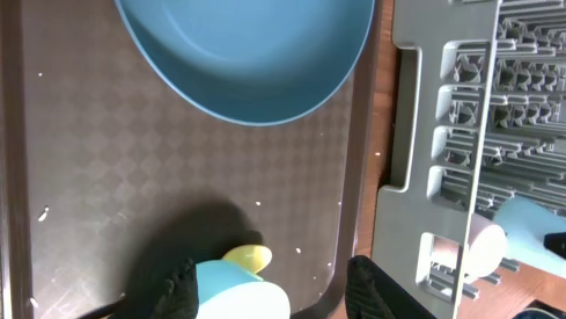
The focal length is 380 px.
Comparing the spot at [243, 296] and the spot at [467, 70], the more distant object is the spot at [467, 70].
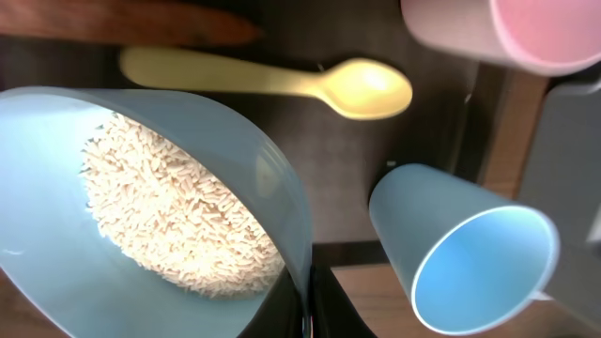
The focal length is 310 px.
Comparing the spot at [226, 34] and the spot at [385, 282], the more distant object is the spot at [385, 282].
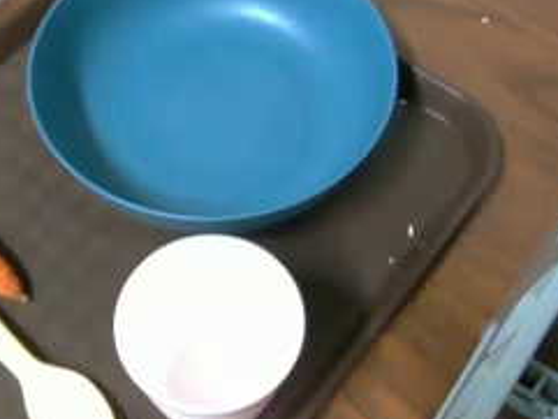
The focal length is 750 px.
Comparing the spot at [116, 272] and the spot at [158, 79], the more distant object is the spot at [158, 79].
